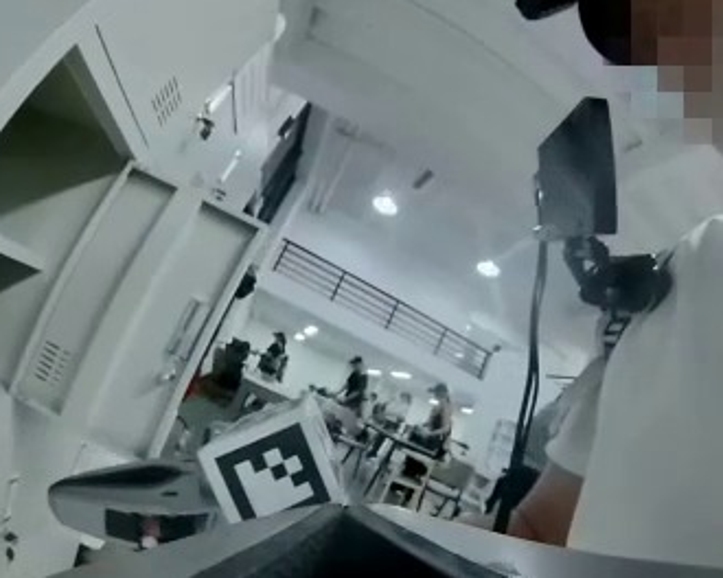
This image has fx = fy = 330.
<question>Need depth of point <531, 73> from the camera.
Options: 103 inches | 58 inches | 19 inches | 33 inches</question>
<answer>58 inches</answer>
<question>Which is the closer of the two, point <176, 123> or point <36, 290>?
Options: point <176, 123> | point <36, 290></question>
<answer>point <36, 290></answer>
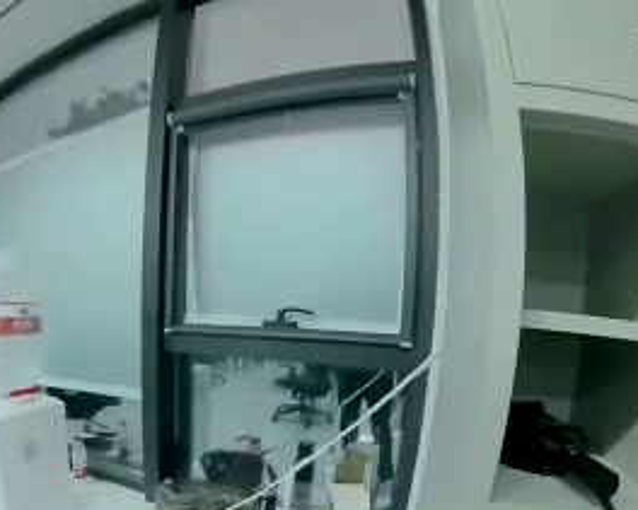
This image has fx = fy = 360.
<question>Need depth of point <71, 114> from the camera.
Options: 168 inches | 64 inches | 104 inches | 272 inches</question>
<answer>64 inches</answer>
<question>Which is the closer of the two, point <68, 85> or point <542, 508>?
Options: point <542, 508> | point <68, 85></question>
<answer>point <542, 508></answer>
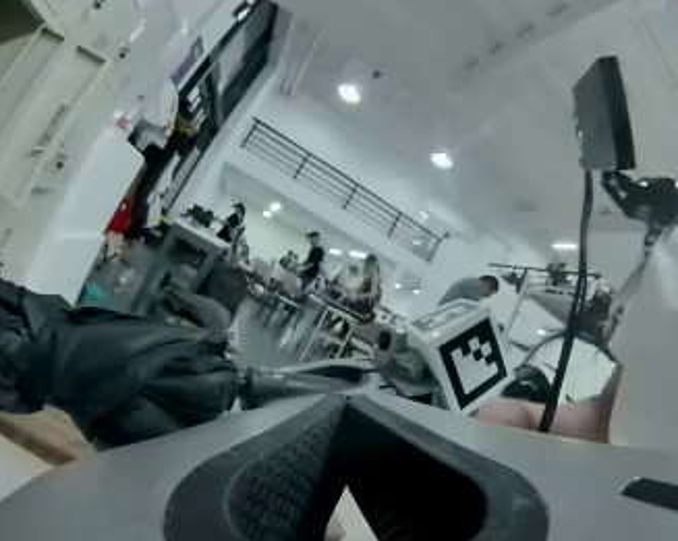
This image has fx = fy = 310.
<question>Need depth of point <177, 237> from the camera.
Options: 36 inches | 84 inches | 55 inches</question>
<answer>84 inches</answer>
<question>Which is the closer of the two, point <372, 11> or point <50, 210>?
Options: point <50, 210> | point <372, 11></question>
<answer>point <50, 210></answer>
